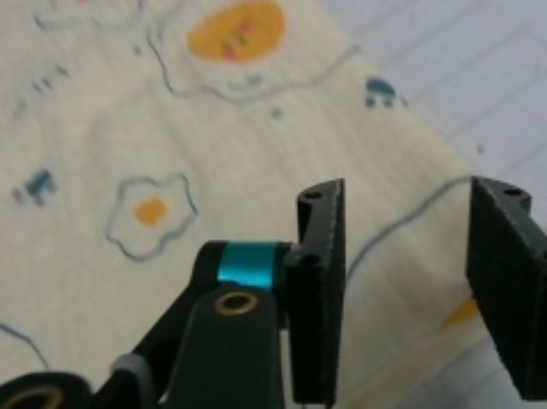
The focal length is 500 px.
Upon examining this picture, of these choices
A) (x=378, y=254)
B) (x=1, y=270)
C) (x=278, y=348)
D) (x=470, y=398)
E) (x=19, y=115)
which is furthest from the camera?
(x=19, y=115)

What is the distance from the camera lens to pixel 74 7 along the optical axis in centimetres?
24.0

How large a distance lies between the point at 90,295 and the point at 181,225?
0.032m

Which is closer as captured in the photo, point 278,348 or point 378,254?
point 278,348

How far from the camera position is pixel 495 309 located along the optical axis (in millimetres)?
80

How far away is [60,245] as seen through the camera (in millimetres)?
167

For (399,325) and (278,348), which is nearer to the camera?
(278,348)

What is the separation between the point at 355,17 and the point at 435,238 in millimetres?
98

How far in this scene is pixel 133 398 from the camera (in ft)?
0.219

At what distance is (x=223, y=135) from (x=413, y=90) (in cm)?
6.4

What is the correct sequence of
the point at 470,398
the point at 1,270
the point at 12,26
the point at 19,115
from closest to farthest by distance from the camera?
the point at 470,398 → the point at 1,270 → the point at 19,115 → the point at 12,26

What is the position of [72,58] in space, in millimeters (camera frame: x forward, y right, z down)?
(221, -82, -61)

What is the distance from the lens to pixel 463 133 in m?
0.139

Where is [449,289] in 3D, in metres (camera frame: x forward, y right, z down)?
(0.116, 0.043, 0.021)

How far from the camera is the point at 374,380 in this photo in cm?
11.2

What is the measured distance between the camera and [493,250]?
0.081 meters

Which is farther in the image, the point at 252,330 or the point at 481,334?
the point at 481,334

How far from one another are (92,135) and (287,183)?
8.2 centimetres

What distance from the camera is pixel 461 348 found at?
10.9cm

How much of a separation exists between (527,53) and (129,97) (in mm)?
142

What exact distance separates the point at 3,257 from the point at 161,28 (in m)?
0.105

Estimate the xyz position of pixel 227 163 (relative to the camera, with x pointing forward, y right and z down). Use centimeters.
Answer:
(16.2, -1.4, -1.3)

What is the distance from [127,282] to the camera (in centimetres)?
15.1
